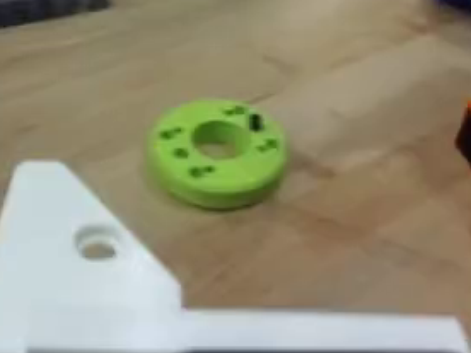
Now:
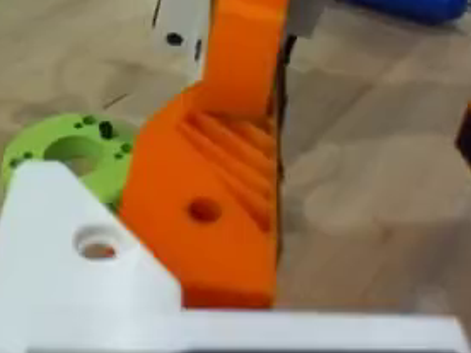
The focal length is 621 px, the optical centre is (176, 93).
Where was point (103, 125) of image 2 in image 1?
[253, 116]
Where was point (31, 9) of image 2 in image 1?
out of view
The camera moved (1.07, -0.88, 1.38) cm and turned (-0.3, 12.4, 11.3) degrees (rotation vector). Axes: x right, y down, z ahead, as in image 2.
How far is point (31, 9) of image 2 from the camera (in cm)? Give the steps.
Same point in image 1: out of view, so can't triangulate
Estimated depth ≈ 57.2 cm
